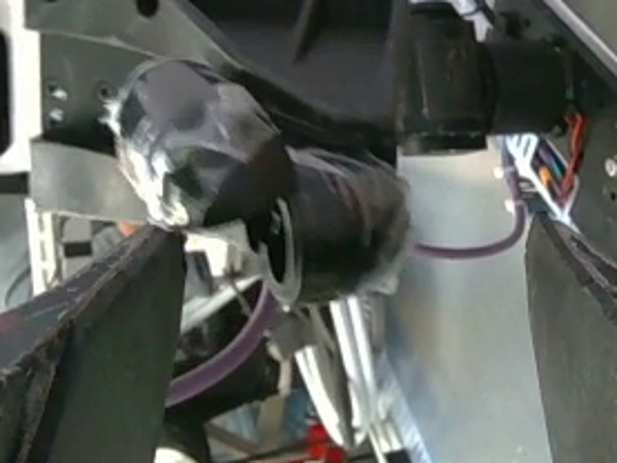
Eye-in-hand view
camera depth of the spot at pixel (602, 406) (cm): 10.2
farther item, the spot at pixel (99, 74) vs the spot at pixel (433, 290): spot at pixel (433, 290)
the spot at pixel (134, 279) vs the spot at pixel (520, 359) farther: spot at pixel (520, 359)
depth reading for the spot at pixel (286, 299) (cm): 15.1
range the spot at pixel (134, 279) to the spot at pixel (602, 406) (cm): 6.1
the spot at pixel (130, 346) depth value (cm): 11.7
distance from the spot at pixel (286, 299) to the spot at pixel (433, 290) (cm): 66.2
